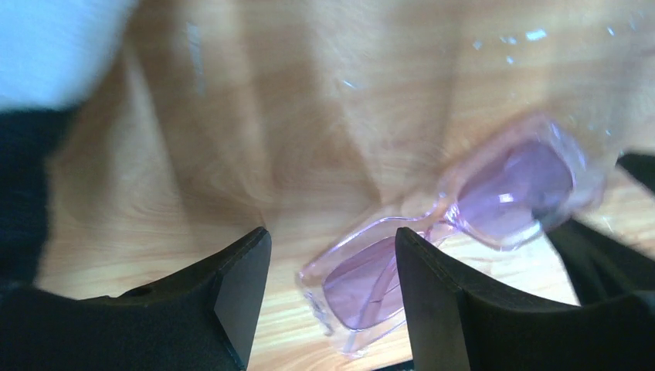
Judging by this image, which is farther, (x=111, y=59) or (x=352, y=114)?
(x=352, y=114)

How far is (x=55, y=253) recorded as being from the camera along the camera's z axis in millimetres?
131

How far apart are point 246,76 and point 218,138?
0.026 meters

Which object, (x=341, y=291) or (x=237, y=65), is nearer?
(x=237, y=65)

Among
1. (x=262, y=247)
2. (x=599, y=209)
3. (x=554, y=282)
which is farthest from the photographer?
(x=554, y=282)

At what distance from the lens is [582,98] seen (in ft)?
0.514

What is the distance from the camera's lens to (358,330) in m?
0.203

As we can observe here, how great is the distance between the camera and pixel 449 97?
0.456 feet

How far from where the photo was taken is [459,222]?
17.8cm

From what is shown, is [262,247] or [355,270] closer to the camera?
[262,247]

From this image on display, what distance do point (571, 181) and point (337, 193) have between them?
0.136 metres

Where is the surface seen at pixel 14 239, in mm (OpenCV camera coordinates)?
(-65, 10, 67)

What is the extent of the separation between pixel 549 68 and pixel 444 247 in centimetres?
10.0

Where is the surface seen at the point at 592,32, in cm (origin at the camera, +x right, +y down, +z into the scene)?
(11.1, -6.7, 14.0)

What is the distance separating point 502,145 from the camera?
0.522 feet

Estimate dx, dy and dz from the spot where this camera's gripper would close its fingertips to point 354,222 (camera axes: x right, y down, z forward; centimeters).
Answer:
(1.1, -0.3, 1.1)

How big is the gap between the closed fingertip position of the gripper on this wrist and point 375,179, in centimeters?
3.0

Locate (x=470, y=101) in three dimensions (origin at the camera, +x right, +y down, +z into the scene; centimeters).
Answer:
(5.9, -3.8, 14.3)

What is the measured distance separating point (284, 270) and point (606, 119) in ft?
0.590

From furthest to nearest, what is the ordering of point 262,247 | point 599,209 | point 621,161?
point 599,209, point 621,161, point 262,247

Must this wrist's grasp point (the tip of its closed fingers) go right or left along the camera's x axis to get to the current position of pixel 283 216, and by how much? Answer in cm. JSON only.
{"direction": "left", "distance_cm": 2.1}

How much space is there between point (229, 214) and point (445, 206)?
0.105 m

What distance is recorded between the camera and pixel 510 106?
149 millimetres

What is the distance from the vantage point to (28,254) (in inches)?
2.82

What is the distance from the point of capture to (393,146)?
144 mm

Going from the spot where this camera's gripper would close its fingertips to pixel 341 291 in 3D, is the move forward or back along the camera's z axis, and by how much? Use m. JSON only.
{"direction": "forward", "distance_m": 0.032}

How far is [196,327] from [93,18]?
93 mm
